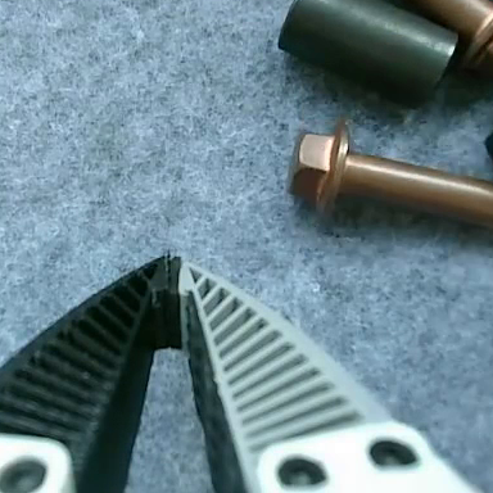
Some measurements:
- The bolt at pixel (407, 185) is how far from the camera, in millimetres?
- ~159 mm
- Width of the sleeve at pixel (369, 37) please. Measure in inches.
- ~0.9 in
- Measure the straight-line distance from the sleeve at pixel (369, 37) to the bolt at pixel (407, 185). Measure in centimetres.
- ~4.1 cm
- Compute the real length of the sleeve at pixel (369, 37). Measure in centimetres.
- ~4.5 cm
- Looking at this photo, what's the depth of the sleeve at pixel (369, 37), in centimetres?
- ~15.7 cm
